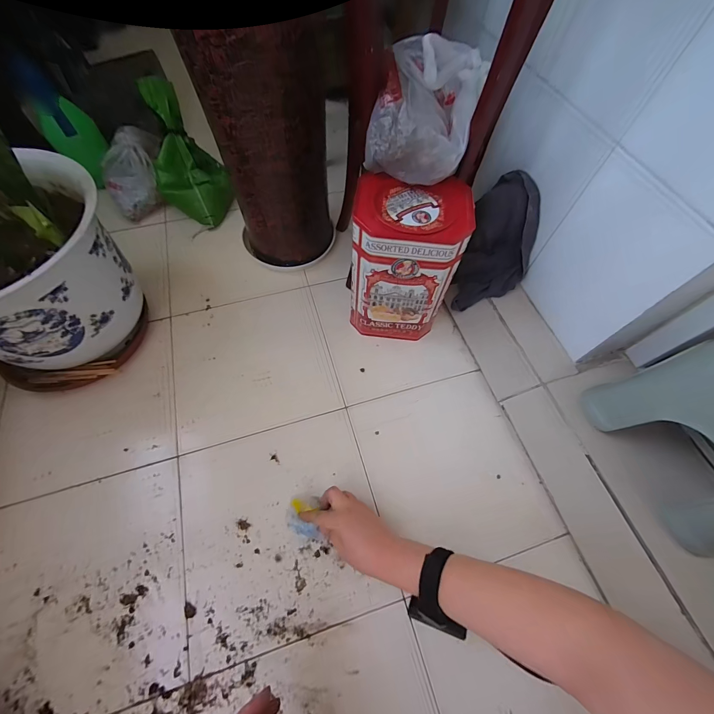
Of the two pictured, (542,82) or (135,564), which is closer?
(135,564)

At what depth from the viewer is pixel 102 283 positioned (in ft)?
1.702

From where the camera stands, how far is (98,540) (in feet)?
1.602

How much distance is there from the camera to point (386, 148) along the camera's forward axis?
1.442 ft

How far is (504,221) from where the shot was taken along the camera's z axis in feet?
2.004

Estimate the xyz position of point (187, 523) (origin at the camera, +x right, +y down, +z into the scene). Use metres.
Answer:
(-0.266, 0.262, 0.501)

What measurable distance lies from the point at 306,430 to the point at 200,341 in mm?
294

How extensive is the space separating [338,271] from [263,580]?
1.956 ft

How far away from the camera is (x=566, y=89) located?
1.646 feet

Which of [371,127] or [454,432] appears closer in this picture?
[371,127]

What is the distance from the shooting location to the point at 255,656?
16.97 inches

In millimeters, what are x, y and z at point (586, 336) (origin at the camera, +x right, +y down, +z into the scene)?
(427, -38, 594)

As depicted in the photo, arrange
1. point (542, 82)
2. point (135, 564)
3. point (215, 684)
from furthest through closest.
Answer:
point (542, 82) > point (135, 564) > point (215, 684)

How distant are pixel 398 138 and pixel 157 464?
62.6cm

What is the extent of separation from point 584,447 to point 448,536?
0.273m

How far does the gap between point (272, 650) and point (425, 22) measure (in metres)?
1.186

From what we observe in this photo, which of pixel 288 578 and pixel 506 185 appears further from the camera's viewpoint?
pixel 506 185

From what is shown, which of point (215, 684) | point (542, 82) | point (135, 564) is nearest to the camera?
point (215, 684)

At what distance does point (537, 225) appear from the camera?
61.0cm

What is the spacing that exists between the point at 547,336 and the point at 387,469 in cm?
41.7

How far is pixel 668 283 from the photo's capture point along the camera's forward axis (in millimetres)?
439

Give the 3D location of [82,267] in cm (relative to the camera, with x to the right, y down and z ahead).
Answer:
(-41.0, -13.3, 47.7)

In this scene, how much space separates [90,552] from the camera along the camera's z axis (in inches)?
18.89
